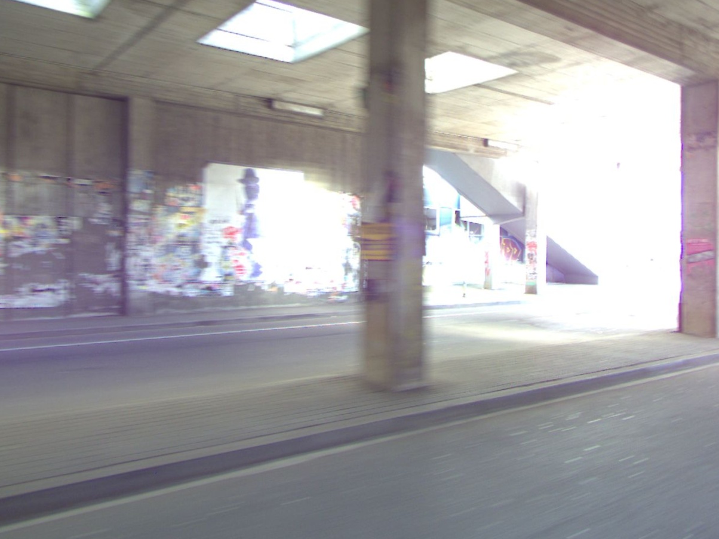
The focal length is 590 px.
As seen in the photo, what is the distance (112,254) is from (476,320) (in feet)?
25.5

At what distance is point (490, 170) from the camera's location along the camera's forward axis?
20.4 meters

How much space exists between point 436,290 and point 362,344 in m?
13.7

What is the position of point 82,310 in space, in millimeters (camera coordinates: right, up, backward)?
(-5712, -816, -11665)

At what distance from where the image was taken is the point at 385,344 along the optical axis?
565 cm

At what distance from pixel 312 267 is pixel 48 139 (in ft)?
22.7

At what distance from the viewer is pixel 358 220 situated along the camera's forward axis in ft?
19.3

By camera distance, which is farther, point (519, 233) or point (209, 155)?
point (519, 233)

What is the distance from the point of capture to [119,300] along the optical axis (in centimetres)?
1211

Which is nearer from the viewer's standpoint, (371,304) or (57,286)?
(371,304)

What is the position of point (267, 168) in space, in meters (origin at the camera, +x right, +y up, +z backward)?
(-2.28, 2.40, -14.29)

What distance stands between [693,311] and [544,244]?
15802 mm

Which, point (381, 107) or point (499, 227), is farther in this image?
point (499, 227)

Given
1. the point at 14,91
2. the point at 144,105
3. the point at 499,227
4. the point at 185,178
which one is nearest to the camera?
the point at 14,91

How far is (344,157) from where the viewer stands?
15.9m

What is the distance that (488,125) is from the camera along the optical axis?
57.0 ft

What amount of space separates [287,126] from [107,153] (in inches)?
180

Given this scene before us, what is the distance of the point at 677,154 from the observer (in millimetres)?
10669

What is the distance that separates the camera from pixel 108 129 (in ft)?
38.8

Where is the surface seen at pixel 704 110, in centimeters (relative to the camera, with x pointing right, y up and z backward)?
(565, 252, -1014)

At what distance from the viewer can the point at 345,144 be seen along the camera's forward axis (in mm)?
15827

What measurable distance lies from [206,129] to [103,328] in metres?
5.12

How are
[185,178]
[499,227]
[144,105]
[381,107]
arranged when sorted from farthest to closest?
[499,227]
[185,178]
[144,105]
[381,107]
